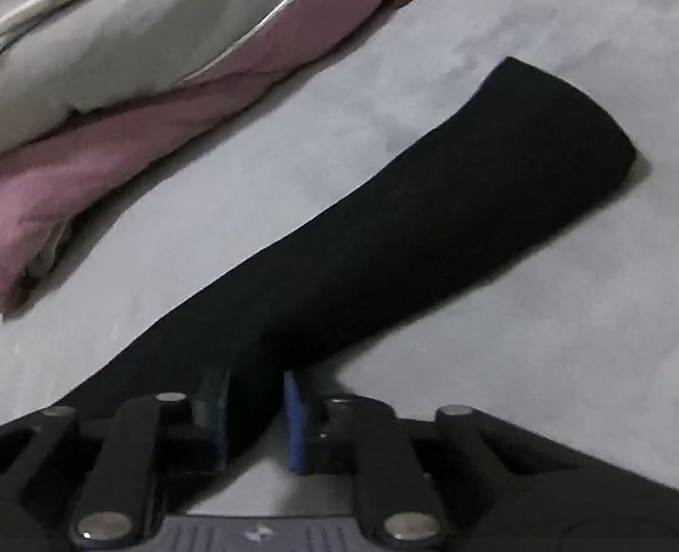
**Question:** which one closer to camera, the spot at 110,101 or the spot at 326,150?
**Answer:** the spot at 326,150

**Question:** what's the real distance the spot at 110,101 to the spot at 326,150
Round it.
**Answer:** approximately 15 cm

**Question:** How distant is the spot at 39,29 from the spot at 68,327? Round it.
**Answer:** approximately 17 cm

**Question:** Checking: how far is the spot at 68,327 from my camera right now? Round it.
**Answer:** approximately 25 cm

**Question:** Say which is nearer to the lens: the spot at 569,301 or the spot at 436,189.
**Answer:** the spot at 569,301

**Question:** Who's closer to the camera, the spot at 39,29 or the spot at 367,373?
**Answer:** the spot at 367,373

